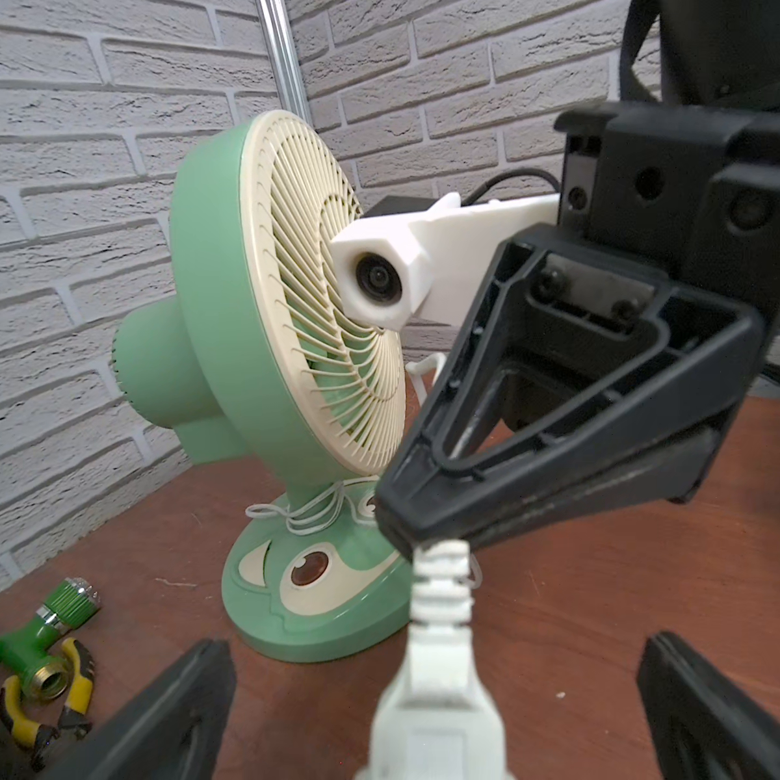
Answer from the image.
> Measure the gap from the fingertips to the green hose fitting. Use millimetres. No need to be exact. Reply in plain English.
My estimate: 442 mm.
